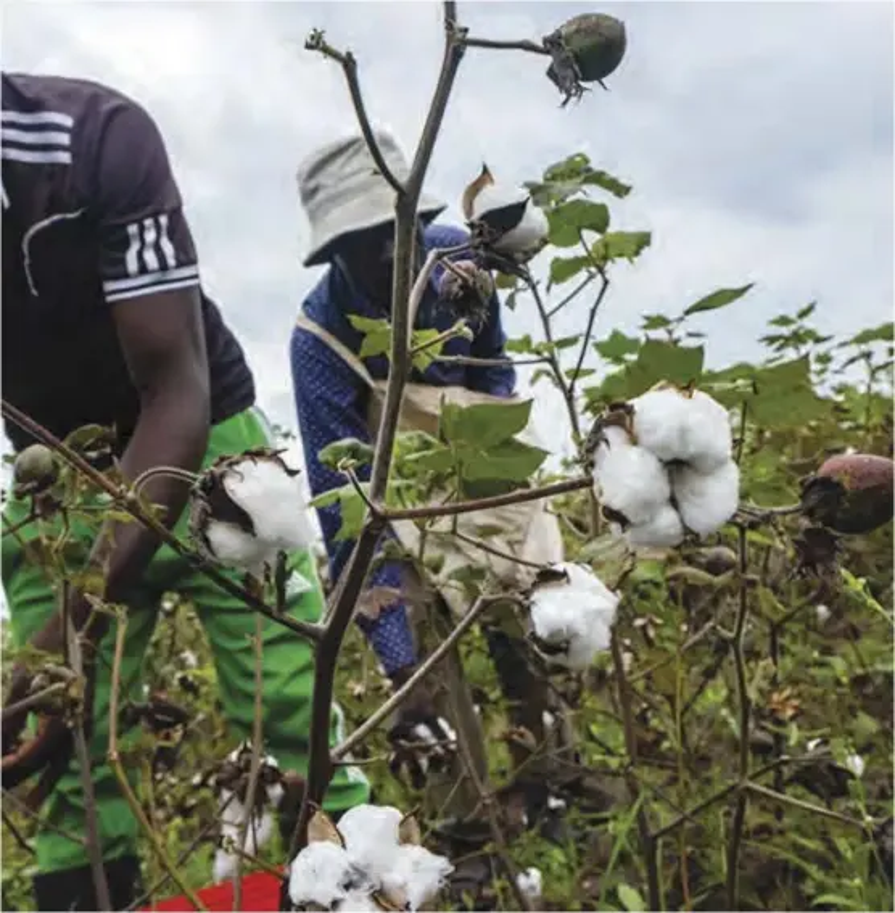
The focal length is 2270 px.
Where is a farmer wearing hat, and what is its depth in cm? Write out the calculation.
Location: (359, 406)
Edges: (350, 140), (466, 812)
Size in pixels = √((466 - 350)² + (812 - 140)²) = 682 px
Real size ≈ 115.5 cm
Depth = focal length · real size / size in pixels = 2270 · 115.5 / 682 = 384.4 cm
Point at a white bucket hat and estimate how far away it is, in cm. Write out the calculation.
Location: (351, 190)
Edges: (308, 218), (404, 158)
Size in pixels = √((404 - 308)² + (218 - 158)²) = 113 px
Real size ≈ 19.0 cm
Depth = focal length · real size / size in pixels = 2270 · 19.0 / 113 = 381.7 cm
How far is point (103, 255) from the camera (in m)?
3.187
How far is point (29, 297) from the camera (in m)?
3.254
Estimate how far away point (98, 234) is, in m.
3.197
